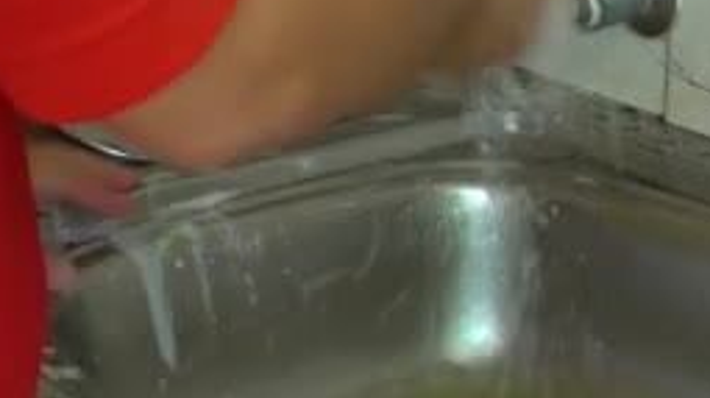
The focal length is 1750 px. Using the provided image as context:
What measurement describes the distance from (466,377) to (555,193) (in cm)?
14

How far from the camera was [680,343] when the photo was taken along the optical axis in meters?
1.13

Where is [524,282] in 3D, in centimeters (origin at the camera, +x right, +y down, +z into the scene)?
(12, 6, 123)

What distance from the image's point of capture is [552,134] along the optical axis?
4.10 feet

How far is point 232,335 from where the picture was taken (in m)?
1.17

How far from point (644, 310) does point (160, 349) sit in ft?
1.04

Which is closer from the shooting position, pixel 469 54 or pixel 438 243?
pixel 469 54

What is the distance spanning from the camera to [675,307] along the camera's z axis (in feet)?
3.70

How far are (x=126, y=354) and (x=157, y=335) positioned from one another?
27 millimetres

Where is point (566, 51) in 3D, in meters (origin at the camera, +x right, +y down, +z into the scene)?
(0.15, -0.11, 1.26)

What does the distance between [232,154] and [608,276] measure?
651 millimetres

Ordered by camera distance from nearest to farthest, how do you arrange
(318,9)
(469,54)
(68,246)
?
(318,9)
(469,54)
(68,246)

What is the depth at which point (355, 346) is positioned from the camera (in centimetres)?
121

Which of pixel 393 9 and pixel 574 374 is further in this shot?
pixel 574 374

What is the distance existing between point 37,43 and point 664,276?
27.4 inches

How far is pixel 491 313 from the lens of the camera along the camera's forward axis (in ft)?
4.05

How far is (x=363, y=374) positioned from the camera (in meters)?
1.21

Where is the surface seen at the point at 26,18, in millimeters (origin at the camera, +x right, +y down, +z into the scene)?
(-91, -50, 497)

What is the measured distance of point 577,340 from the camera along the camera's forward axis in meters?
1.20

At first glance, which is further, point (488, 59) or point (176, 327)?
point (176, 327)

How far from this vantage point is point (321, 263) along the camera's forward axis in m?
1.20

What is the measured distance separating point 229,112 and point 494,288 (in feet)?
2.35

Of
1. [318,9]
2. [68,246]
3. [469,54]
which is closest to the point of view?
[318,9]
